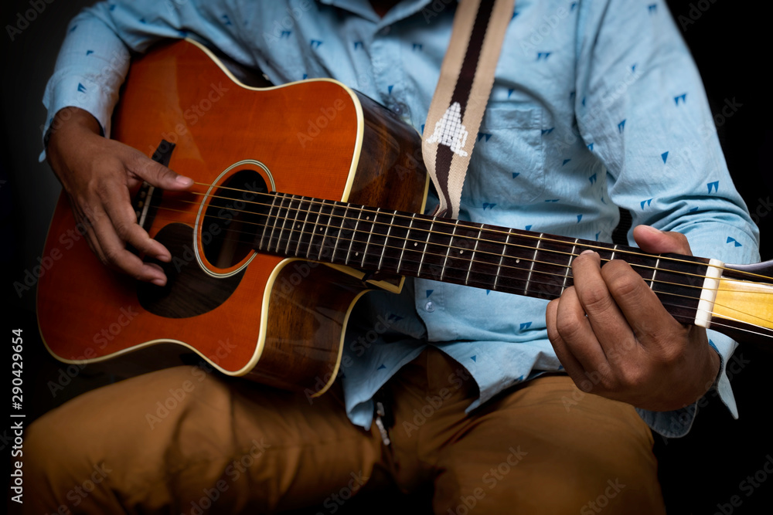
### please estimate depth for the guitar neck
About 52.3 cm

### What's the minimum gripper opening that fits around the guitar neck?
About 4.8 cm

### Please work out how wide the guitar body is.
About 38.9 cm

